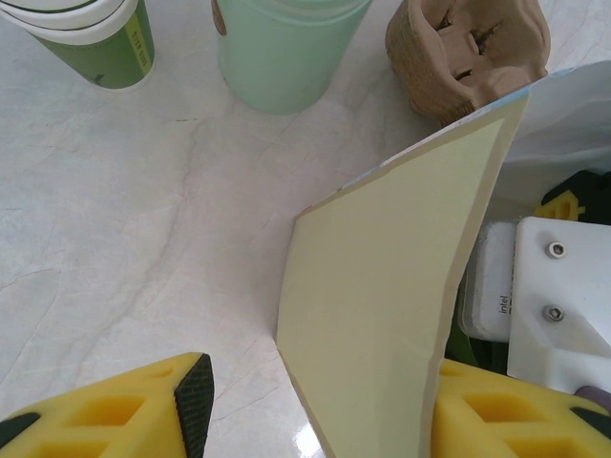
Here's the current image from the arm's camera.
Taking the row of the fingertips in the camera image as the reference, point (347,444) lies below it.
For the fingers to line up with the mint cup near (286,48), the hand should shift 0.008 m left.
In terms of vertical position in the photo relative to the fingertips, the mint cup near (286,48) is further up.
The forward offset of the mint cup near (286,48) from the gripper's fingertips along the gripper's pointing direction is 0.187 m.
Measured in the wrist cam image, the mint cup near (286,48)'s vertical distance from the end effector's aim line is 0.072 m up.
